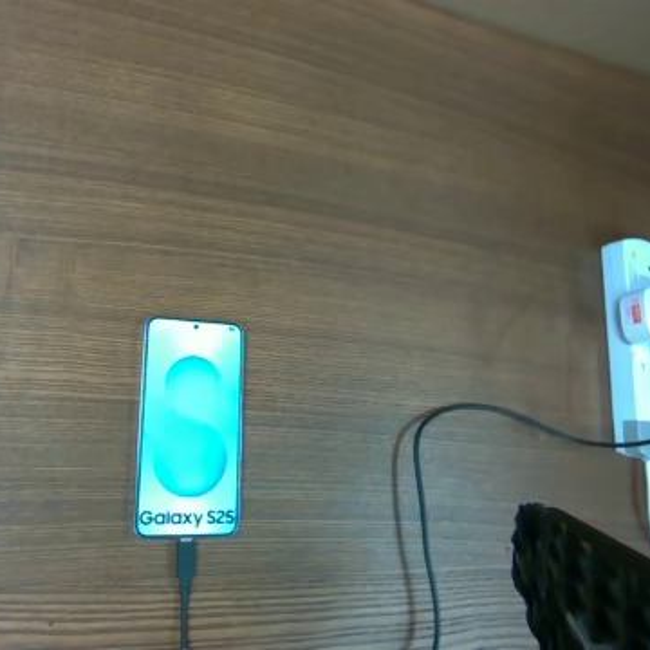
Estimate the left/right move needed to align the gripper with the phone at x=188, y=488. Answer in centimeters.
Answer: Estimate: 4.2cm to the left.
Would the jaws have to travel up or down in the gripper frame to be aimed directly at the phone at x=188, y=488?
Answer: It's down in the gripper's frame.
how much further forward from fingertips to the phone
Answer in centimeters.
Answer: About 23.3cm.
